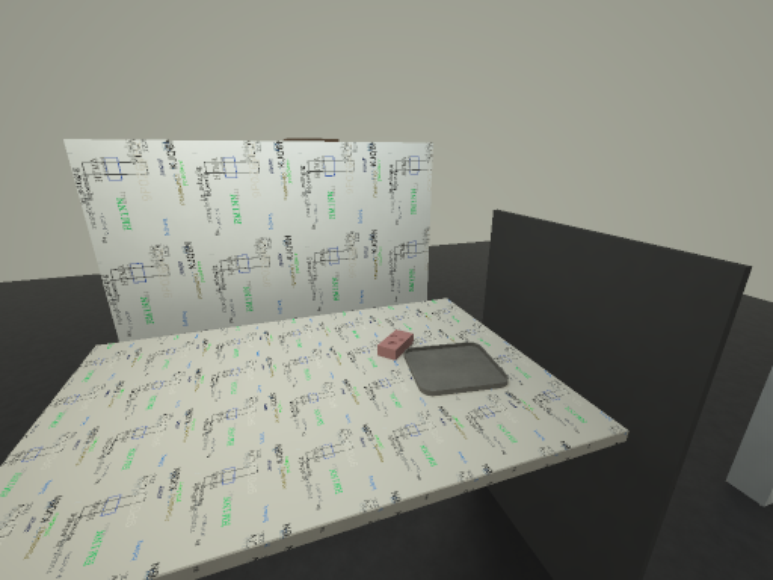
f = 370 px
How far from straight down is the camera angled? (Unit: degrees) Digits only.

70

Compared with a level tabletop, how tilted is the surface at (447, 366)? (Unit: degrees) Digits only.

0

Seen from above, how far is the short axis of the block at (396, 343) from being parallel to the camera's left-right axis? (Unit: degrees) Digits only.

29

